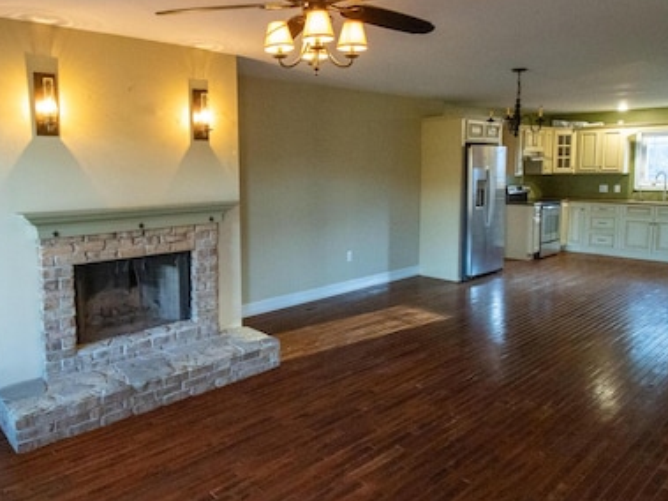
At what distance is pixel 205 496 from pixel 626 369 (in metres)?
3.27

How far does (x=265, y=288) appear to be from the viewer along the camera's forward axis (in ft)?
18.0

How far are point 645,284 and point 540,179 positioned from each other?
3652mm

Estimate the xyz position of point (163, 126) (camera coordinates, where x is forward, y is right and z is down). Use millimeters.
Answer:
(3758, -1264, -917)

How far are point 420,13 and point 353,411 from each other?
96.1 inches

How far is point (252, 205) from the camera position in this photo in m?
5.20

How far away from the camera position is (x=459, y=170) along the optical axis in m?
6.87

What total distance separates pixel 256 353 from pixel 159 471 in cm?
132

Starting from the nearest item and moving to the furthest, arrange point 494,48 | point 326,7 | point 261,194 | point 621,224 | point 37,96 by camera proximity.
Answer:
1. point 326,7
2. point 37,96
3. point 494,48
4. point 261,194
5. point 621,224

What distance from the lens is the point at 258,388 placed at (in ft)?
12.1

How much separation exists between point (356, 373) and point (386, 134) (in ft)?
11.6

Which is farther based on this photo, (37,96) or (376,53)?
(376,53)

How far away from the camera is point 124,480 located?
260 cm

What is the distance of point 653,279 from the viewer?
7.32 metres

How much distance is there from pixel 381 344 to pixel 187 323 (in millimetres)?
1653

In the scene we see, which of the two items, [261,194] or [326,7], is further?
[261,194]

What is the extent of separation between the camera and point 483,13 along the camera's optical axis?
3117mm

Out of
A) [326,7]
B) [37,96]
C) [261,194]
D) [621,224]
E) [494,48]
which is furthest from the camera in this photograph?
[621,224]

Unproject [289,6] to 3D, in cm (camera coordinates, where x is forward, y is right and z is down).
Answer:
(215, -19, -102)

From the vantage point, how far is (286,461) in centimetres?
282

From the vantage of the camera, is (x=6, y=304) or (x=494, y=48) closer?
(x=6, y=304)

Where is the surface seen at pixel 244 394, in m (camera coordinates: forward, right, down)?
(3.60, -0.62, 0.97)

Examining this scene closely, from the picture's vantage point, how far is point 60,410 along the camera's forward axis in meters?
2.92
